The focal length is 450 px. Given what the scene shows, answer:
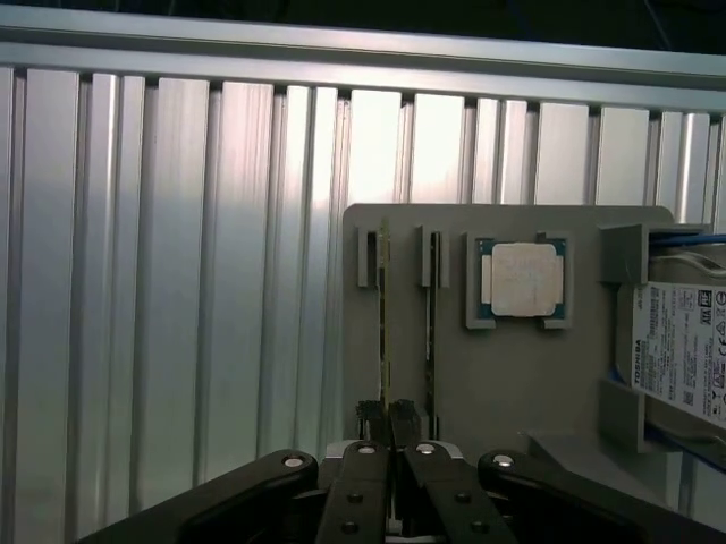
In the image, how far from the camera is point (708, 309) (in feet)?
0.657

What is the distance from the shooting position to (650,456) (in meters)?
0.281

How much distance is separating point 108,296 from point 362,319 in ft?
0.523

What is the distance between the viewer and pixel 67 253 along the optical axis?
0.275 m

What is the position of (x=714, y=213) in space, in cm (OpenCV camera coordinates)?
(22.8, -4.2, 28.6)

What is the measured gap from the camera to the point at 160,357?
27.8cm

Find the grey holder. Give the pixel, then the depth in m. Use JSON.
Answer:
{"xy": [509, 375], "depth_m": 0.275}

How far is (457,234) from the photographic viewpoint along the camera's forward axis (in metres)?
0.272

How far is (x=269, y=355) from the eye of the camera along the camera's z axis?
280 mm

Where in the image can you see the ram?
(382,316)

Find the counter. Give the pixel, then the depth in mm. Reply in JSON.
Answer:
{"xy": [170, 283], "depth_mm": 278}

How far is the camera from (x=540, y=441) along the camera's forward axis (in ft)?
0.883

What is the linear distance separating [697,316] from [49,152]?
370 mm

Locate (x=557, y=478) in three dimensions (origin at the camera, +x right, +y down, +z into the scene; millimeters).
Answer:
(42, 43, 94)

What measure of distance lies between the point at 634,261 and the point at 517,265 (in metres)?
0.062

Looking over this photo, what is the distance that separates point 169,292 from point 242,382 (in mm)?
72

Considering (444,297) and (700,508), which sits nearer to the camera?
(444,297)

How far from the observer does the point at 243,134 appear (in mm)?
277
